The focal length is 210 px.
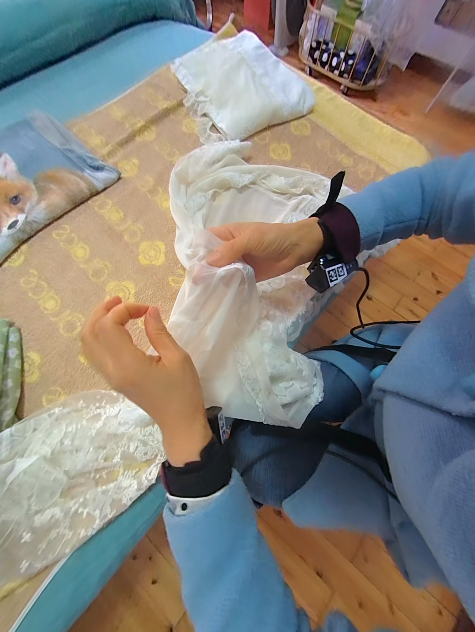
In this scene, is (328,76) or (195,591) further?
(328,76)

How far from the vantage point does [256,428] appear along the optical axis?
346mm

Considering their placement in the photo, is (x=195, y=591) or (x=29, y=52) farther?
(x=29, y=52)

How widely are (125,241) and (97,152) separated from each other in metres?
0.236

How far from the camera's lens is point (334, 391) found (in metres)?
0.392

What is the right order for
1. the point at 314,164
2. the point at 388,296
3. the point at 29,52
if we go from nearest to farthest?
1. the point at 314,164
2. the point at 29,52
3. the point at 388,296

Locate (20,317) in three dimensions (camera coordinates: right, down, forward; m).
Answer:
(-0.362, 0.003, 0.343)

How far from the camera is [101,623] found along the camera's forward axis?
58.1 cm

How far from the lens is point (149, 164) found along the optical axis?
434 mm

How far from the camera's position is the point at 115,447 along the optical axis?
29.6 cm

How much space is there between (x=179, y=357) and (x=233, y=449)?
22.8 centimetres

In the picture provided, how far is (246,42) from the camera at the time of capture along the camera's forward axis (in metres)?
0.493

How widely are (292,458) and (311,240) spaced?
318mm

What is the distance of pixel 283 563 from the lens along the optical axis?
0.635 metres

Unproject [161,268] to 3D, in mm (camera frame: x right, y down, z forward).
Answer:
(-139, -86, 375)

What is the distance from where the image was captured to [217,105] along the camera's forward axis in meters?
0.451

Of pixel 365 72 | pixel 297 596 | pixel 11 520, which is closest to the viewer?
pixel 11 520

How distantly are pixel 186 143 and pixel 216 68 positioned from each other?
19.7 cm

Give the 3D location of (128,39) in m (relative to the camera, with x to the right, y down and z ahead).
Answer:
(-0.307, -0.780, 0.581)

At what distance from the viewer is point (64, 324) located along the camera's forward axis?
13.52 inches

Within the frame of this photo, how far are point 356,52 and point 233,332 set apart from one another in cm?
179.6

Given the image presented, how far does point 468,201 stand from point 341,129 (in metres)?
0.427

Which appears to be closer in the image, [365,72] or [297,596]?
[297,596]
